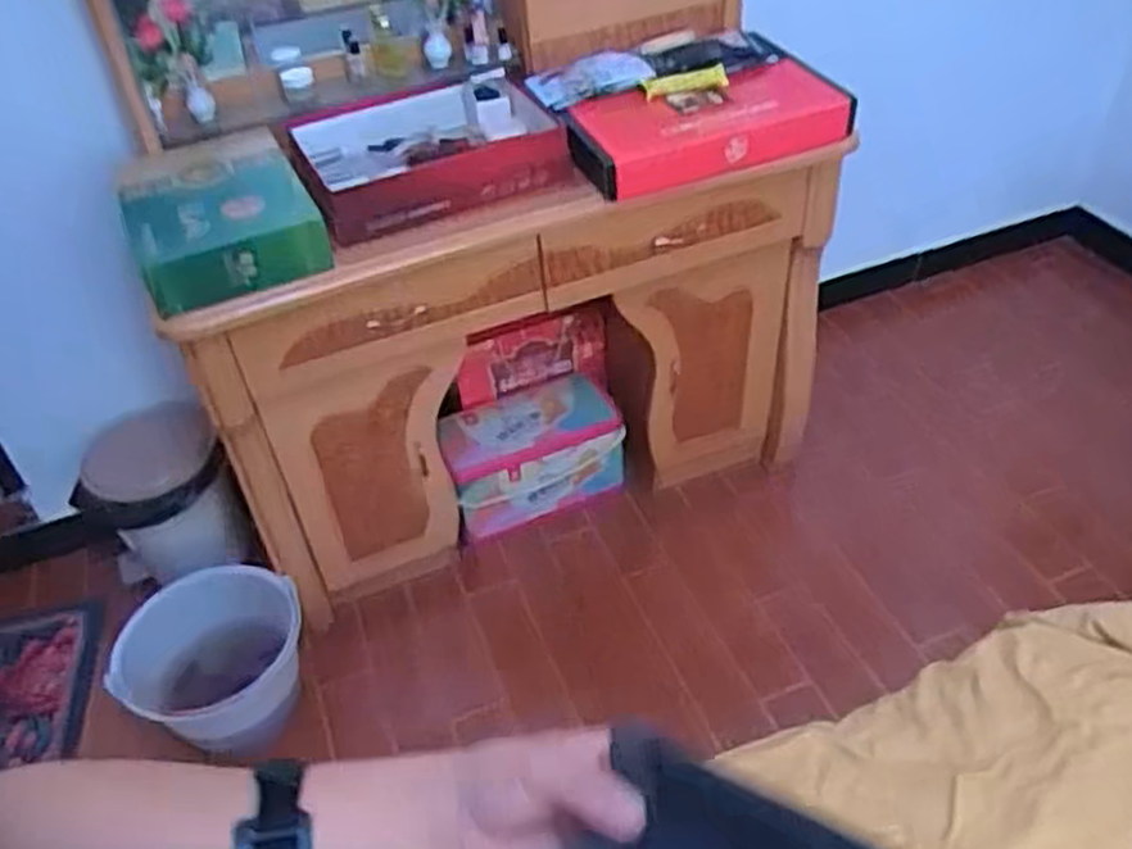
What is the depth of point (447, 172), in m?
1.47
